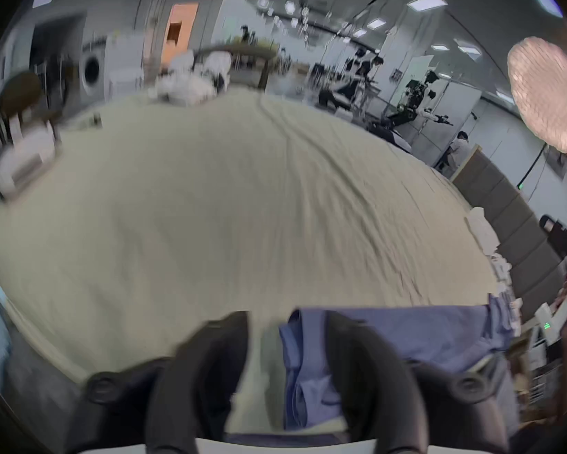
Operator: Of the two, pixel (314, 304) and pixel (274, 58), which one is farther back?
Robot: Pixel (274, 58), I'd say.
Operator: Which object, pixel (250, 230) or pixel (293, 296), has more distance to the camera?
Robot: Pixel (250, 230) is farther.
Operator: Camera-wise, pixel (165, 150) or pixel (352, 289), which is closer?
Robot: It looks like pixel (352, 289) is nearer.
Operator: I need the actual distance from pixel (314, 304) to pixel (250, 230), not the on-screen one. (in inches) Round it.
Robot: 5 inches
Operator: What's the distance from my viewpoint to pixel (166, 296), in inches? Round it.
Robot: Pixel (166, 296) sits about 6 inches away.
